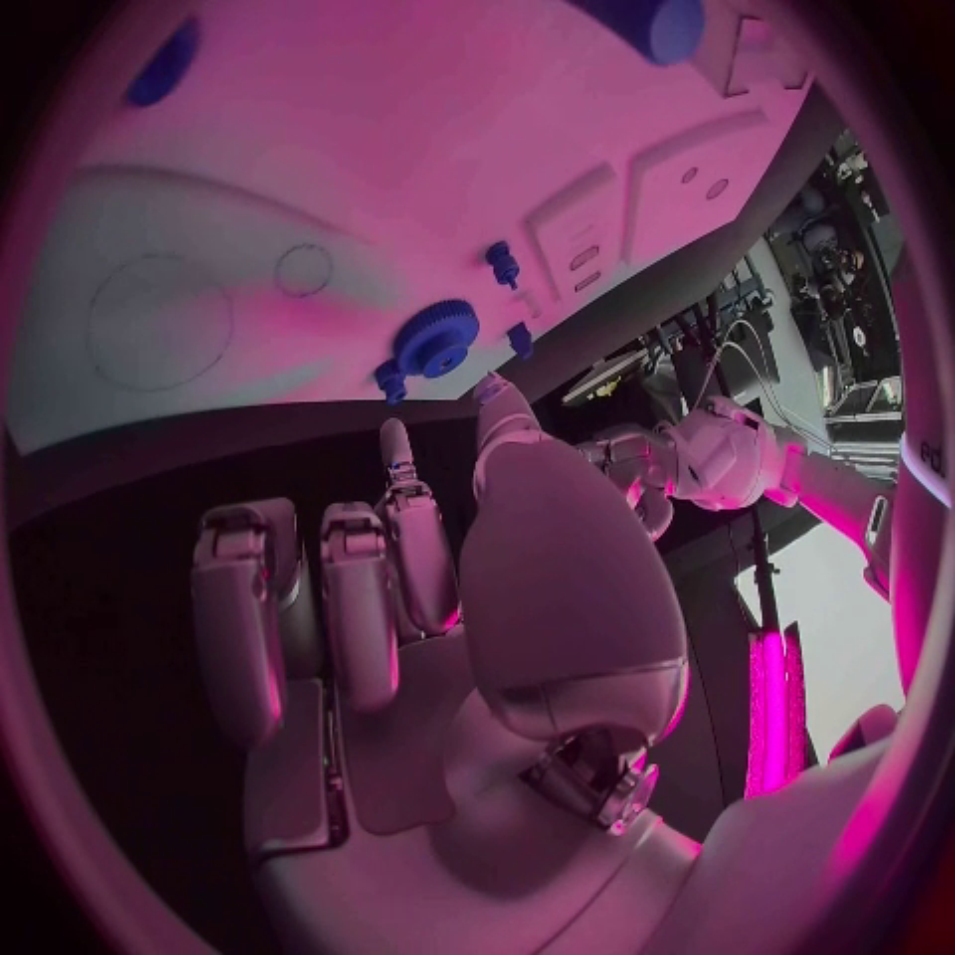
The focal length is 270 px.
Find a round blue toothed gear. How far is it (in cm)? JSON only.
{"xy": [432, 343], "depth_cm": 16.1}
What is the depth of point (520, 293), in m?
0.181
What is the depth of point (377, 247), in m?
0.092
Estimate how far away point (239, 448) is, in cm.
17.2
